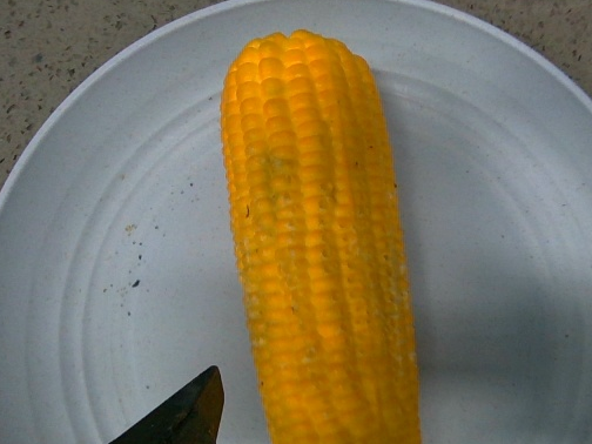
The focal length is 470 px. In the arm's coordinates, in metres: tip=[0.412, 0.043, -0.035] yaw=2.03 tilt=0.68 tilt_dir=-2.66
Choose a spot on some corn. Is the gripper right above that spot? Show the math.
Corn: pixel (321, 291)
Where the gripper would land: (397, 372)
Offset right in the picture ≈ -0.020 m
Offset up in the picture ≈ 0.021 m
Picture right, in the arm's axes = (cos(yaw), sin(yaw)) = (cos(2.03), sin(2.03)) = (-0.443, 0.896)
Picture up, in the arm's axes = (-sin(yaw), cos(yaw)) = (-0.896, -0.443)
Move = offset right × picture right + offset up × picture up = -0.020 × (-0.443, 0.896) + 0.021 × (-0.896, -0.443) = (-0.010, -0.027) m
New position = tip + move = (0.412, 0.043) + (-0.010, -0.027) = (0.402, 0.016) m
Distance to move = √((-0.010)² + (-0.027)²) = 0.029 m
Lined up (within 0.02 m)? 0.029 ≥ 0.02, so no
